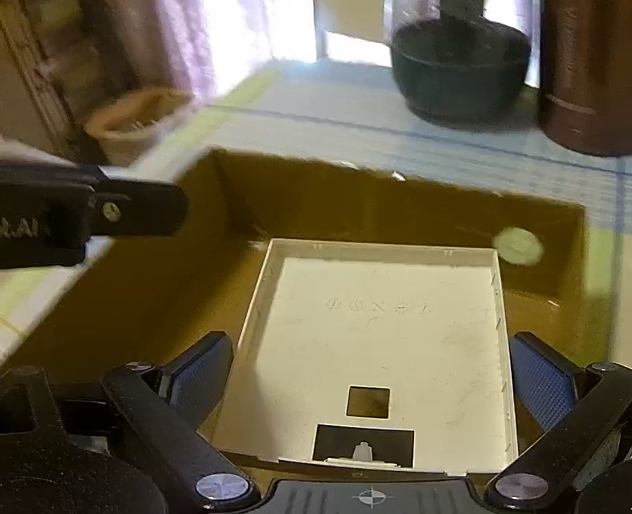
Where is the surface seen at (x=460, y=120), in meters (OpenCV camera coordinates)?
(0.119, -0.113, 0.402)

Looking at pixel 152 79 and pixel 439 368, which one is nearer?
pixel 439 368

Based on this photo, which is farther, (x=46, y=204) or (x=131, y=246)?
(x=131, y=246)

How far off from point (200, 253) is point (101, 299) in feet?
0.26

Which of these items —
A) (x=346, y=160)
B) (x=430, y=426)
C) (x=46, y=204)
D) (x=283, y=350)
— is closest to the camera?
(x=46, y=204)

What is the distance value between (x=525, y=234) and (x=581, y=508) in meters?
0.21

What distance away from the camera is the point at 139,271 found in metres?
0.26

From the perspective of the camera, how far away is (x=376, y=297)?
160 millimetres

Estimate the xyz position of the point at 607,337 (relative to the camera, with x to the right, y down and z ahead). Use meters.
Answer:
(0.149, 0.045, 0.231)

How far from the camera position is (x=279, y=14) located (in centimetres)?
142.9

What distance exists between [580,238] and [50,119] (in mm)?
1971

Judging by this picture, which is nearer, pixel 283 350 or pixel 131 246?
pixel 283 350

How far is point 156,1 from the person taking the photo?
64.22 inches

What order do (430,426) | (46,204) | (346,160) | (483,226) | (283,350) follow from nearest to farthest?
1. (46,204)
2. (430,426)
3. (283,350)
4. (483,226)
5. (346,160)

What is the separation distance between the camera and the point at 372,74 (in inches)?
19.52

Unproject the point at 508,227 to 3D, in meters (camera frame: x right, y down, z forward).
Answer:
(0.096, -0.014, 0.244)

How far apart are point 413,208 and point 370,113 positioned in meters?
0.20

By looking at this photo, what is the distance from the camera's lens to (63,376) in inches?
8.60

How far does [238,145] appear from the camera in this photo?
42.5 cm

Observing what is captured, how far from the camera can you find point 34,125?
5.497ft

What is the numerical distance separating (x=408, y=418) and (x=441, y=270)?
0.06 m

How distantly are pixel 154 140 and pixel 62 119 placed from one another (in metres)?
0.50

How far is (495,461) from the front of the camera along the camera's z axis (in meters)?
0.12
